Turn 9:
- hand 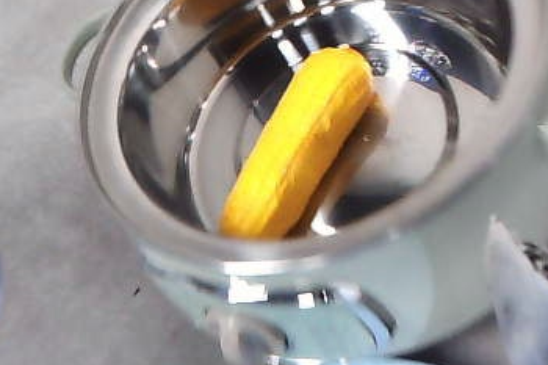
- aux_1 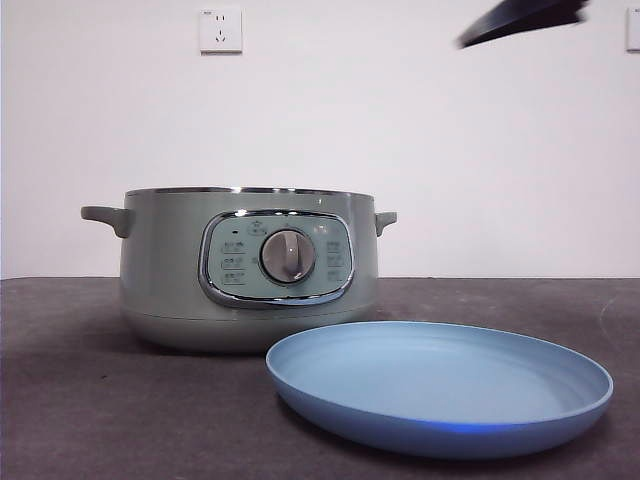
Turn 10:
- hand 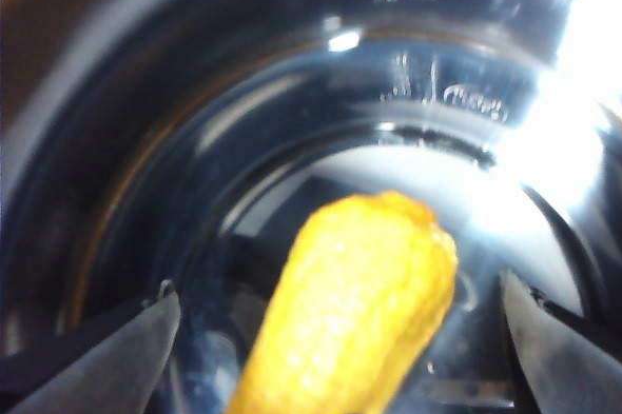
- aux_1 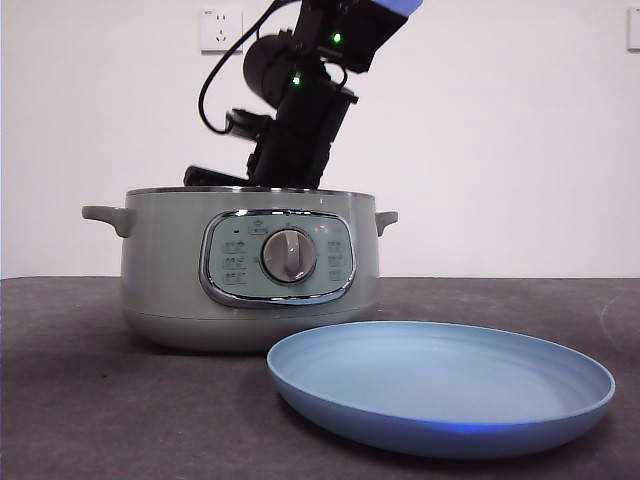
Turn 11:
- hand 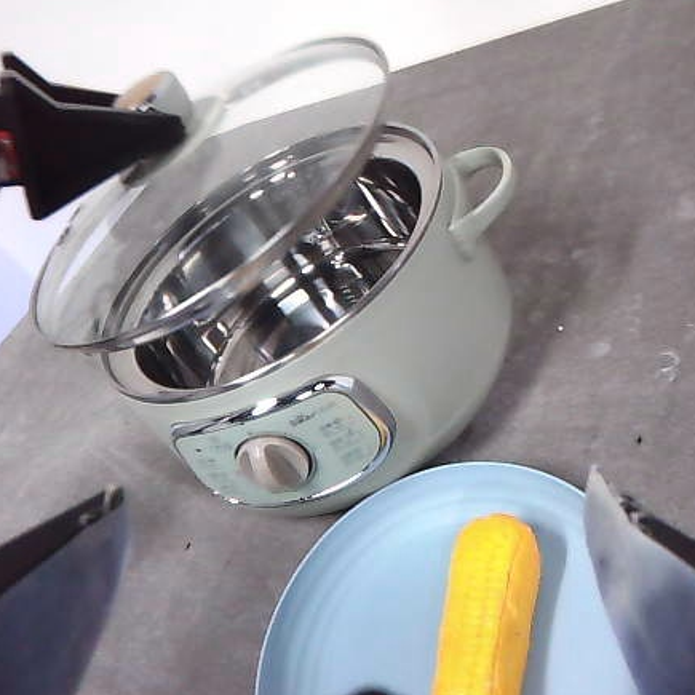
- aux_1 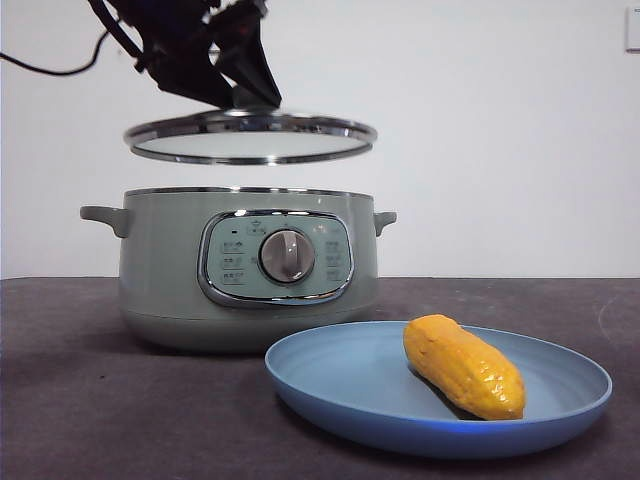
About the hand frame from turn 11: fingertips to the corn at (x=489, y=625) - 20.7 cm
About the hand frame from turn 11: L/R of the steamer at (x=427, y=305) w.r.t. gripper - right
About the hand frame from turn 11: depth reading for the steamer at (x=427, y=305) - 37.2 cm
